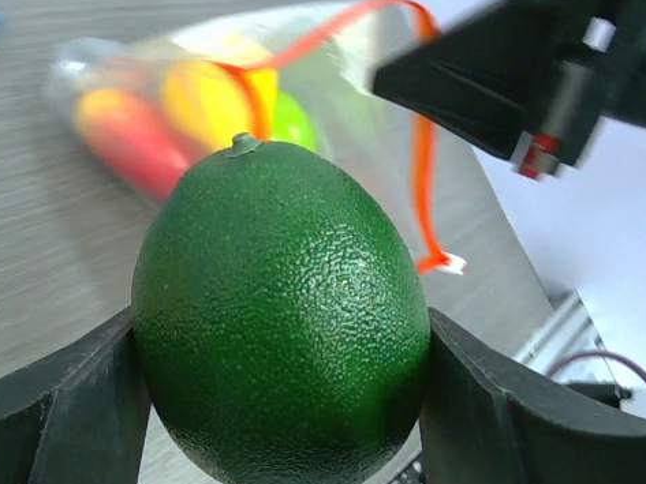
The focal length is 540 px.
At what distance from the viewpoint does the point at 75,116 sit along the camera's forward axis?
1.174ft

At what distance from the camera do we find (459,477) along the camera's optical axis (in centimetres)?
10.4

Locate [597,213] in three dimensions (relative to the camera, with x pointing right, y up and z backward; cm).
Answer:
(34.8, 3.6, -70.1)

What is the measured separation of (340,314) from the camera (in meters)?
0.102

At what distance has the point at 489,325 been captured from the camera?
622mm

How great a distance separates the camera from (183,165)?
1.133ft

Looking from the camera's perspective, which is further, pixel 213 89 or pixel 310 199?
pixel 213 89

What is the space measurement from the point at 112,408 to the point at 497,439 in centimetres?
7.4

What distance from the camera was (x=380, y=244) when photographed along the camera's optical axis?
11.3 centimetres

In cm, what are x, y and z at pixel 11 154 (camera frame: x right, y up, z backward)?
(-21.3, 6.0, -35.3)

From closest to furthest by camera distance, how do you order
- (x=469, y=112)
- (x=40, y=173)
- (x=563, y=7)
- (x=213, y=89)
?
1. (x=563, y=7)
2. (x=469, y=112)
3. (x=213, y=89)
4. (x=40, y=173)

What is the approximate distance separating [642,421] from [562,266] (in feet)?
2.440

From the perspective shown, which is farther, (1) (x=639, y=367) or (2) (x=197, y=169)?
(1) (x=639, y=367)

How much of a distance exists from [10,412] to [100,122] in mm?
306

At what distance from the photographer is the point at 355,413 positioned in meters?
0.103

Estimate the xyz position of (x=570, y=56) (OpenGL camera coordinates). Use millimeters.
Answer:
(89, 67, -199)

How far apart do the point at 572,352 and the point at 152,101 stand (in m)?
0.620

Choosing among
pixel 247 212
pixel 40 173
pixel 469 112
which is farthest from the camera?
pixel 40 173

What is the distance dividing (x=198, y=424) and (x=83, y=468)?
2.2 centimetres

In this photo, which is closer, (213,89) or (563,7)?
(563,7)

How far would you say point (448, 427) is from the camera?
0.110 meters

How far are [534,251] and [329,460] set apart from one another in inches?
27.97

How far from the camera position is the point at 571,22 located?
191mm
